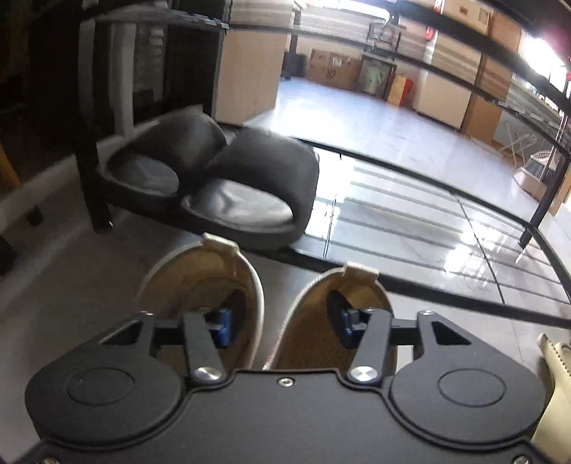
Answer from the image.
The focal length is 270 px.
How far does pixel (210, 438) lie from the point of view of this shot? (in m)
Somewhere near 0.037m.
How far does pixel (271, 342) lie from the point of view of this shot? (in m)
Somewhere near 0.212m.
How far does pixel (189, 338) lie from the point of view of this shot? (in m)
Somewhere near 0.071m.
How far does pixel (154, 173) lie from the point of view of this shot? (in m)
Somewhere near 0.238m.
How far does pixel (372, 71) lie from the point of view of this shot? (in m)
Somewhere near 2.125m.
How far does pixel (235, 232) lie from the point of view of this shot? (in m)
Somewhere near 0.199m.
